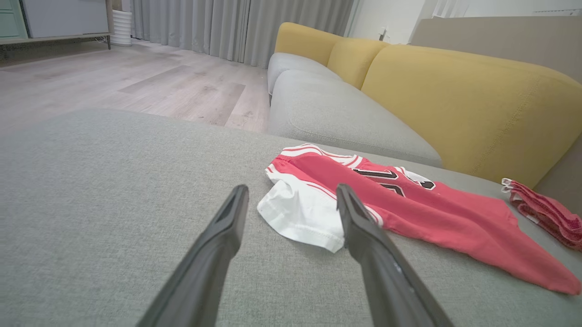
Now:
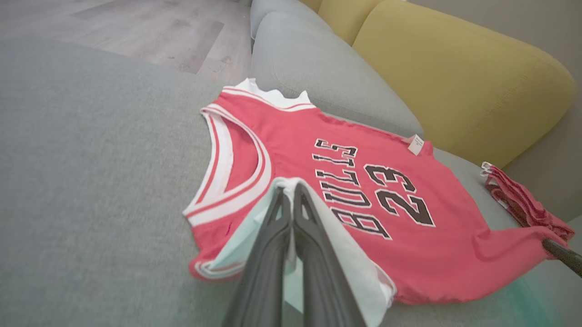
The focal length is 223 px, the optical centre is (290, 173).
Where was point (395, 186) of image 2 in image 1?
moved
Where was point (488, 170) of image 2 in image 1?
[509, 185]
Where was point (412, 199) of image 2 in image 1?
moved
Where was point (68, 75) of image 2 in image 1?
[123, 132]
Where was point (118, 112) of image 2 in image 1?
[160, 157]
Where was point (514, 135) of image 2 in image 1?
[537, 151]
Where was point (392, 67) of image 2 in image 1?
[400, 103]
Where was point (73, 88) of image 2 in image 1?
[126, 141]
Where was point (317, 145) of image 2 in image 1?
moved
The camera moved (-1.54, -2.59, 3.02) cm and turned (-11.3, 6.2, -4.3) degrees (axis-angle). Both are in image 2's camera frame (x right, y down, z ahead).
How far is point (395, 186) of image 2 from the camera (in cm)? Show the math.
Same point in image 1: it moved, so can't triangulate
Depth: about 29.8 cm
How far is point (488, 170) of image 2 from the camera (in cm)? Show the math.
Same point in image 1: (509, 185)
Lens distortion: too large to triangulate
Depth: about 43.9 cm
